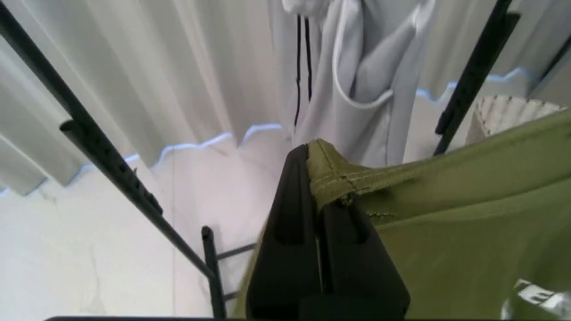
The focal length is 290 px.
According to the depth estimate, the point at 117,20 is 92 cm from the camera.
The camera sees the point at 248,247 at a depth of 104 cm.
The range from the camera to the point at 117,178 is 50 cm.
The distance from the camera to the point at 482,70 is 59 cm.
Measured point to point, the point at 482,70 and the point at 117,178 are 74 cm apart.
